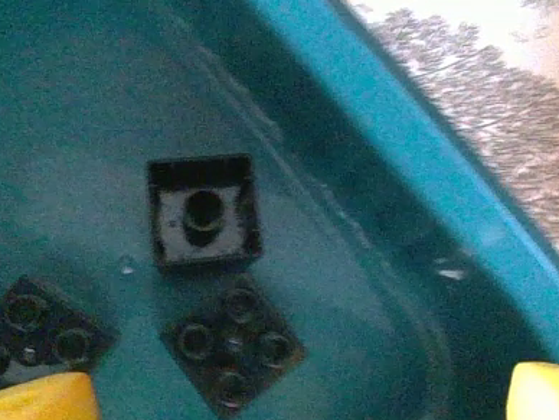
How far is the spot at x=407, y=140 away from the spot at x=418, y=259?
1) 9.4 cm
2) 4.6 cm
2) 4.6 cm
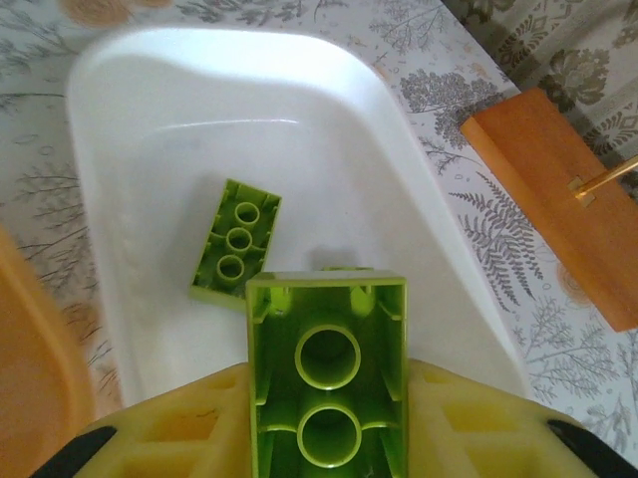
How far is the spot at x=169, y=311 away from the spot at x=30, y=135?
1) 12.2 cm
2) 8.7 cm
1) 12.2 cm
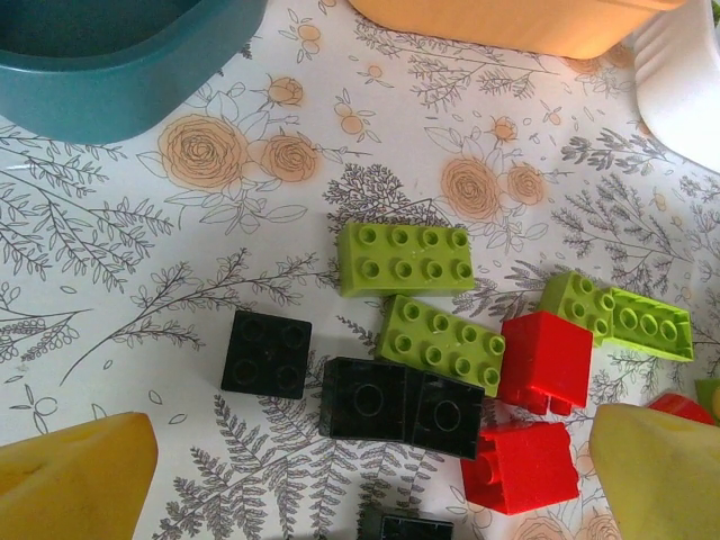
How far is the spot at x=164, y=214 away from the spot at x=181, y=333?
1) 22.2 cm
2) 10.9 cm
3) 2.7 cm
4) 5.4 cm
4) 5.4 cm
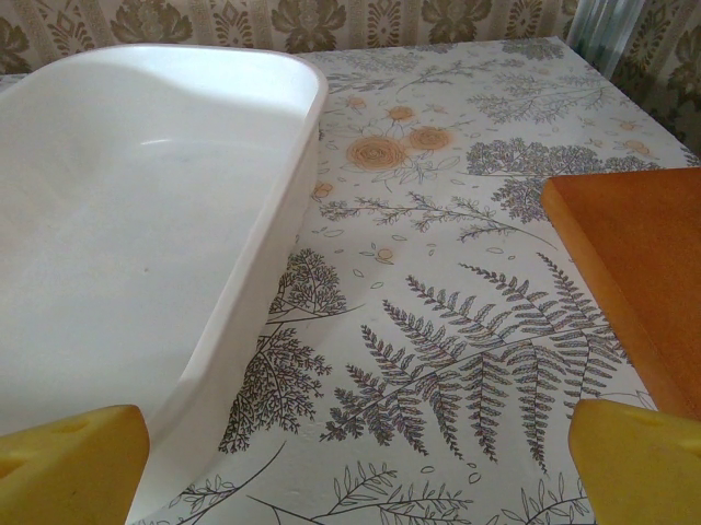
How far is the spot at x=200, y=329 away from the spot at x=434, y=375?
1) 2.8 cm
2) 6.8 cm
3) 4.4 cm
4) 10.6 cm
4) 10.6 cm
